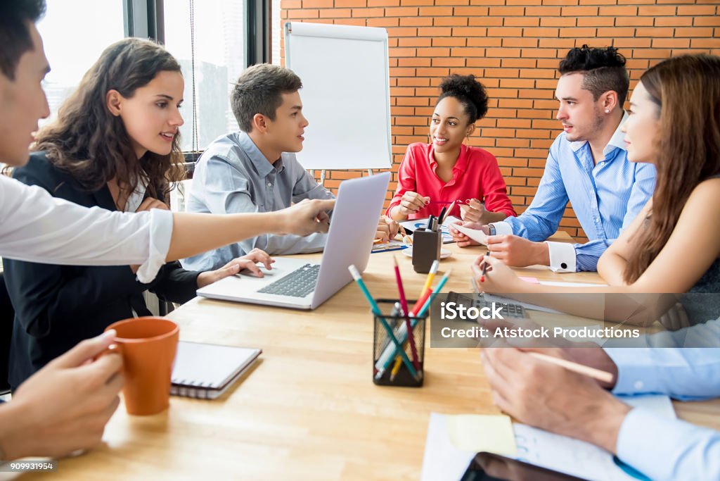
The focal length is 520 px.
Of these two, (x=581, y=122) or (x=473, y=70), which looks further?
(x=473, y=70)

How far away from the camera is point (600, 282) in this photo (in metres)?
1.53

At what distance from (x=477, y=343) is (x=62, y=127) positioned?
1282 millimetres

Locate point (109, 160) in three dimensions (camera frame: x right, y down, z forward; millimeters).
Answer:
(-702, -225, 1466)

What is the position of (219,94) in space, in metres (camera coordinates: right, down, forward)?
(-0.92, -0.96, 3.42)

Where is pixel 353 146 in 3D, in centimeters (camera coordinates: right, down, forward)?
(-5, -68, 383)

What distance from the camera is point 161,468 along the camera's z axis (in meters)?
0.60

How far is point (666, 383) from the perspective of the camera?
80 centimetres

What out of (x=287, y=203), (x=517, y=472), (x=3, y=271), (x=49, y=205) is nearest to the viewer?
(x=517, y=472)

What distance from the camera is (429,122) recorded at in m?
4.49

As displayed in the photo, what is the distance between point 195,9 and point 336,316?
2599 millimetres

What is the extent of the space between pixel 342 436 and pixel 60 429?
0.33m

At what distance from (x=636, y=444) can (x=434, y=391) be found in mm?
282

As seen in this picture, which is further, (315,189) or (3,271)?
(315,189)

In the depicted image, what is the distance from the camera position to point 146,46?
1.57 m

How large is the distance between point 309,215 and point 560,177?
5.69 ft

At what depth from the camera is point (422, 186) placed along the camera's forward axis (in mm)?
3234

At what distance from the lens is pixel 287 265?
151 centimetres

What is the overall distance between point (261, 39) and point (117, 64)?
9.36 ft

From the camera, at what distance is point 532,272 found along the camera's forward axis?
63.1 inches

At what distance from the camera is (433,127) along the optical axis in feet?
10.5

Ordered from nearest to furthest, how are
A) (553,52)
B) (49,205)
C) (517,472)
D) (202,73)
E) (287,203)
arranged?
(517,472), (49,205), (287,203), (202,73), (553,52)
